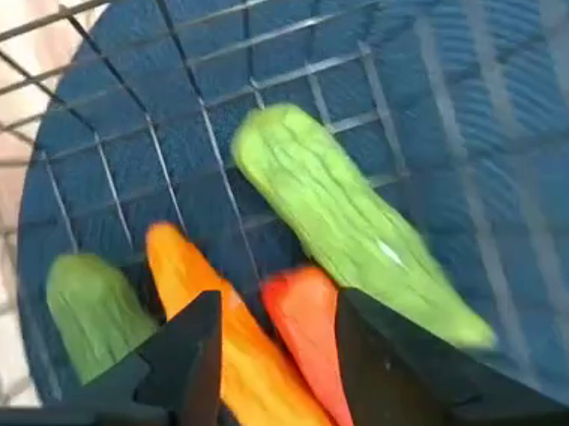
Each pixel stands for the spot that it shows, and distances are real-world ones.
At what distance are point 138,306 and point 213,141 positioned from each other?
0.269 ft

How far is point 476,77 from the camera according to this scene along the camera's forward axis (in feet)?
0.76

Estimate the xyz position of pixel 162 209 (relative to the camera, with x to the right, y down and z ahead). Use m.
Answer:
(-0.057, -0.002, 0.224)

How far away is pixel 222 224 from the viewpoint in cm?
22.6

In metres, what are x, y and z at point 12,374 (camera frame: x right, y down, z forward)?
(-0.134, 0.080, 0.224)

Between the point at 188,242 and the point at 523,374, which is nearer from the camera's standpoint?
the point at 188,242

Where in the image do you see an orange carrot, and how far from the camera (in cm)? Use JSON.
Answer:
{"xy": [234, 360], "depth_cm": 20.1}

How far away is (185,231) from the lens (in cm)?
22.5

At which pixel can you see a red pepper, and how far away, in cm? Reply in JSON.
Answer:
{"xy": [310, 338], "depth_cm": 20.1}

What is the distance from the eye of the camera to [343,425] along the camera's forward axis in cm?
20.3

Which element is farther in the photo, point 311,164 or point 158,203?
point 158,203

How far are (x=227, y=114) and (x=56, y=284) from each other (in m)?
0.11

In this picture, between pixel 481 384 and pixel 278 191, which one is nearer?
pixel 481 384

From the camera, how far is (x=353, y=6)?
0.745ft

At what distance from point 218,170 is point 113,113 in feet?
0.18

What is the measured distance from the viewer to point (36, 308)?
22.2 centimetres

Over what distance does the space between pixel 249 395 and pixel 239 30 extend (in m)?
0.16

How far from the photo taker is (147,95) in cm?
22.2

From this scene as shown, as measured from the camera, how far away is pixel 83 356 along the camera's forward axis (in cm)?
18.5
